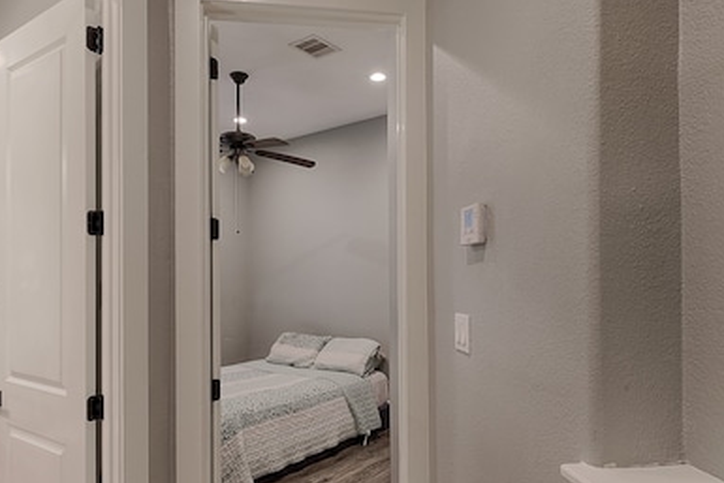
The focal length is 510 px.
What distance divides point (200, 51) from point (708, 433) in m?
1.84

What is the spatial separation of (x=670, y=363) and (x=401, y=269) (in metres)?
1.11

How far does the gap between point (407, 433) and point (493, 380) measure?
683 mm

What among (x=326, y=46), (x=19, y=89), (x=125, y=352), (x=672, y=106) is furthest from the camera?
(x=326, y=46)

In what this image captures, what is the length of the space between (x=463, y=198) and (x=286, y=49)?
241 centimetres

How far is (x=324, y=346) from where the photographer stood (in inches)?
194

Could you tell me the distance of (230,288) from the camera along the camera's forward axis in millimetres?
5918

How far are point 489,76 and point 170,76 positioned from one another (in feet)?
3.71

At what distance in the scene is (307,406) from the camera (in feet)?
12.3

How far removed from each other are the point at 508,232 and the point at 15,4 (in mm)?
2657

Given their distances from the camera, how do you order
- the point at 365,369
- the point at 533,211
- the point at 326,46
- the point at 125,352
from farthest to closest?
the point at 365,369 > the point at 326,46 > the point at 125,352 > the point at 533,211

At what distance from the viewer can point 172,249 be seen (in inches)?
71.1

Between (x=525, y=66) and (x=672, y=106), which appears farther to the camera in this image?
(x=525, y=66)

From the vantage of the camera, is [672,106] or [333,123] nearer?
[672,106]

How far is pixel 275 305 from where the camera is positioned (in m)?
5.82

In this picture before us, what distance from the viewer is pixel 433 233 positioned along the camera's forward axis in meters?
1.88

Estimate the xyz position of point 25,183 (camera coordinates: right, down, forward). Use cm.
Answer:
(-126, -21, 190)

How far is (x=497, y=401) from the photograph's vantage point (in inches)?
50.1

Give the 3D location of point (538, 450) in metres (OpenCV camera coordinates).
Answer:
(0.37, 0.44, 1.05)

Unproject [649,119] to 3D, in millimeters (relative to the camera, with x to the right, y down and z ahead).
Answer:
(502, -210, 930)

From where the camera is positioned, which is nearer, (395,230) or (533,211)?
(533,211)

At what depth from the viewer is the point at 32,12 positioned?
2.42 metres

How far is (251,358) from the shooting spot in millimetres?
6030
